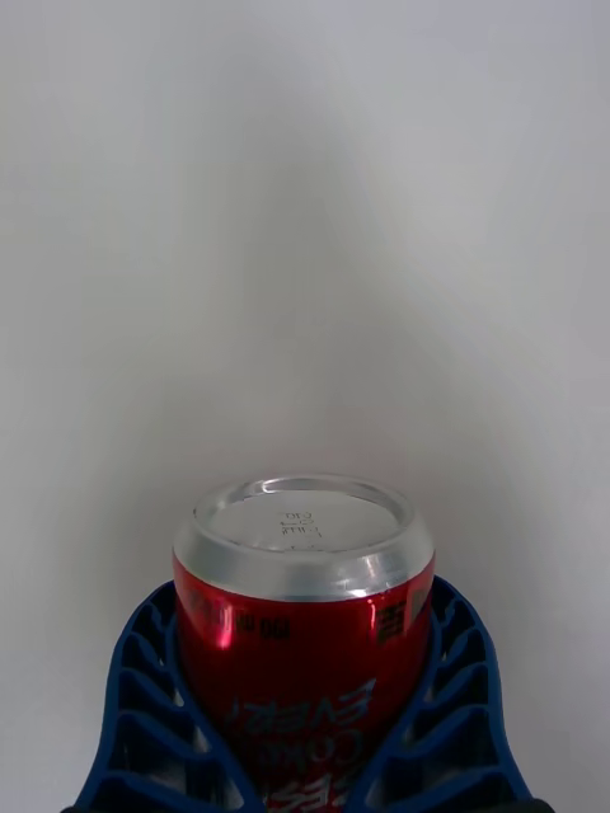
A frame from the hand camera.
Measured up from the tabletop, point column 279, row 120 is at 0 mm.
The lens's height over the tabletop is 142 mm.
